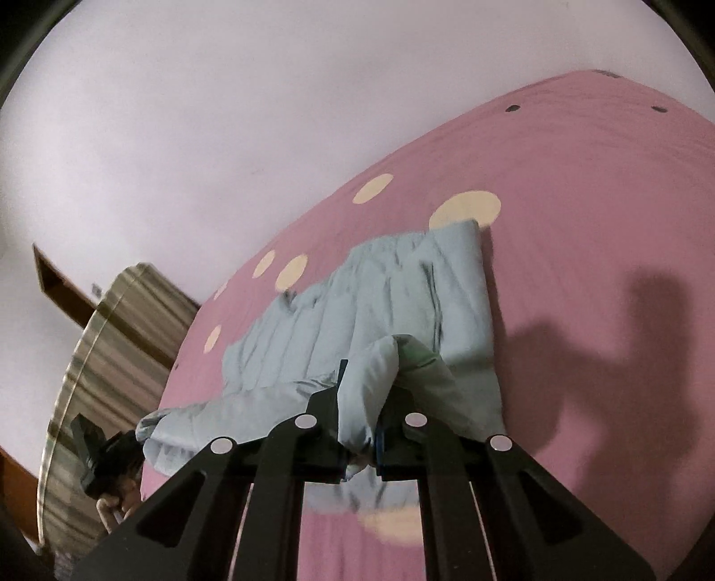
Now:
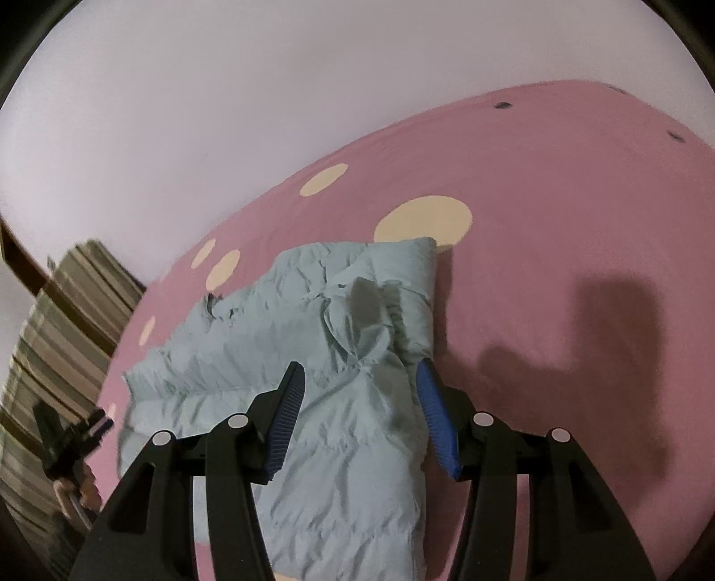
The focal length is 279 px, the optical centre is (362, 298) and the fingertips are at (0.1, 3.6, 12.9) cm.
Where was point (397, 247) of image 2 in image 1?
[449, 230]
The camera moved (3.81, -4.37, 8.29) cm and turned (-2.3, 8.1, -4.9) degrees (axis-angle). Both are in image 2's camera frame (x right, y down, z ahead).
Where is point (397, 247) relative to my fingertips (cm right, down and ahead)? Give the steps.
Match in image 1: (449, 230)
Lens distortion: too large to triangulate
Estimated depth ≈ 24.1 cm
Right of the camera = (x - centre x) × depth / focal length = (397 - 362) × 24.1 / 279 = 3.0 cm
Down from the camera = (y - centre y) × depth / focal length = (247 - 298) × 24.1 / 279 = -4.4 cm
Offset = (right, down, depth) - fingertips = (3.0, -4.4, 24.1) - (0.1, 3.6, 12.9) = (2.9, -8.0, 11.2) cm
Would the fingertips close on that exact spot? no
